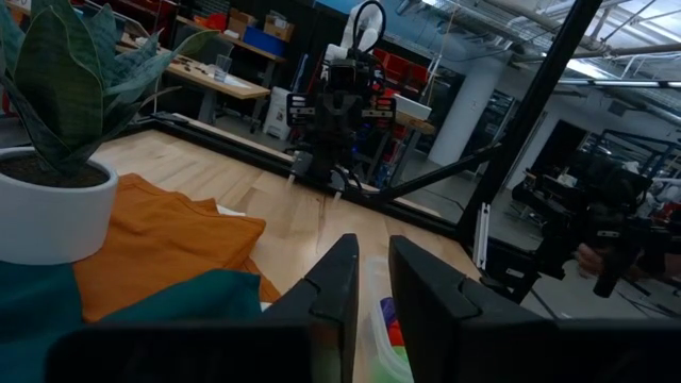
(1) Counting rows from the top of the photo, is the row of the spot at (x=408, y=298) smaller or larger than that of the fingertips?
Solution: larger
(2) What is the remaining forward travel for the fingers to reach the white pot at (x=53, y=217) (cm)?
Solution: 17 centimeters
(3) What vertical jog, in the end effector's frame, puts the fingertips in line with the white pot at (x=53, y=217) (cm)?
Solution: 6 centimeters down
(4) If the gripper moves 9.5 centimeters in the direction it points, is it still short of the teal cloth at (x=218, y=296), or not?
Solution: yes
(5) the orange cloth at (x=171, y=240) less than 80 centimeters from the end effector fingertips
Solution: yes
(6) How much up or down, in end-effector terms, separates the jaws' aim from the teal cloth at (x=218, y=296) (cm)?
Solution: 14 centimeters down
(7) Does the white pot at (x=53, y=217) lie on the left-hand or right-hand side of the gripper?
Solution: left
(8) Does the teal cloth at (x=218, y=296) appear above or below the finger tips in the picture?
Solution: below
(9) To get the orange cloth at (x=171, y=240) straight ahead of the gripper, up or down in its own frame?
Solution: down
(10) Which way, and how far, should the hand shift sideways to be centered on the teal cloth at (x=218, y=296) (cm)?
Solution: 13 centimeters left
